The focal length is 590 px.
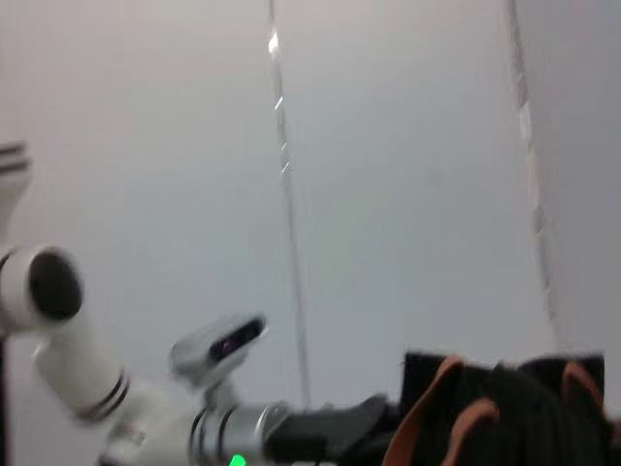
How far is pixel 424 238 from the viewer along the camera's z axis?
0.988 meters

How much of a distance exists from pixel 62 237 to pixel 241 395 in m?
0.361

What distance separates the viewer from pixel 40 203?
891 millimetres

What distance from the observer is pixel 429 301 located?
38.45 inches

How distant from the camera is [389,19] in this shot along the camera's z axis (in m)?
1.015

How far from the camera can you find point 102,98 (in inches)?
36.51

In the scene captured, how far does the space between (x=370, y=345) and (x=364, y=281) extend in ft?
0.340

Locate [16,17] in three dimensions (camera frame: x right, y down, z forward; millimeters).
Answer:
(-468, -336, 920)

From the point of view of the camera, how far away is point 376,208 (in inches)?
38.62

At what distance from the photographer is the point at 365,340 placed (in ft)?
3.119

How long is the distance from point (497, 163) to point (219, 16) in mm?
530

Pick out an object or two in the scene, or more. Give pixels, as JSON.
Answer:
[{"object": "bag", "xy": [505, 413]}]

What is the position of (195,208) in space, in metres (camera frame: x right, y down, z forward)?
(-0.193, -0.041, 0.931)

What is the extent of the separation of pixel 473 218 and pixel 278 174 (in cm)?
33.9

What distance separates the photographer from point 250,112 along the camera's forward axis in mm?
967
